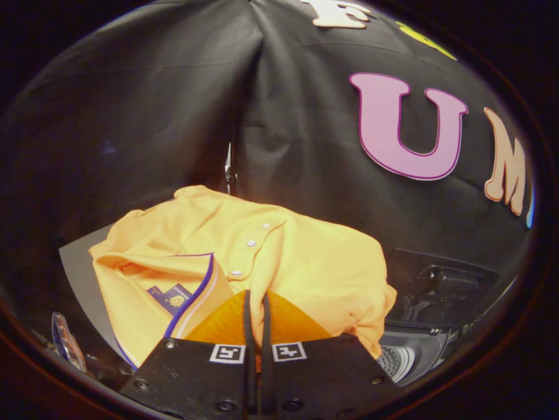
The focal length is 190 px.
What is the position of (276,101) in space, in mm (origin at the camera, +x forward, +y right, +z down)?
(446, 1, -343)

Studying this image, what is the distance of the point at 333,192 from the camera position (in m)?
0.517

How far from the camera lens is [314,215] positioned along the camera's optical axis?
1.864ft

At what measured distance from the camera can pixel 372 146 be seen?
41.5 cm

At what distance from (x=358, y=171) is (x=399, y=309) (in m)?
0.385

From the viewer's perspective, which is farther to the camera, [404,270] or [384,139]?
[384,139]

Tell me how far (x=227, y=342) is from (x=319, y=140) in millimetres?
515

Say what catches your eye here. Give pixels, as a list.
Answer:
- orange polo shirt (290, 256)

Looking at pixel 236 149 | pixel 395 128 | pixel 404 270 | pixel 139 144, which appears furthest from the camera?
pixel 236 149

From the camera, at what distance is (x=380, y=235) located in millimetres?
489

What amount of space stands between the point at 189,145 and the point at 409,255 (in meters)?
0.492

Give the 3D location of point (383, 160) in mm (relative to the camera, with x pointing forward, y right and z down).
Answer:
(415, 263, -142)

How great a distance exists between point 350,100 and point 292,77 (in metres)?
0.175

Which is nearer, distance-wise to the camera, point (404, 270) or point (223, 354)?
point (223, 354)

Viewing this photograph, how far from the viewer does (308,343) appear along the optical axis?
0.206ft

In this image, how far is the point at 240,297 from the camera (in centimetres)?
12.0

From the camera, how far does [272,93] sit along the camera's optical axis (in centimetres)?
43.5

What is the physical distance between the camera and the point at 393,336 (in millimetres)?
263
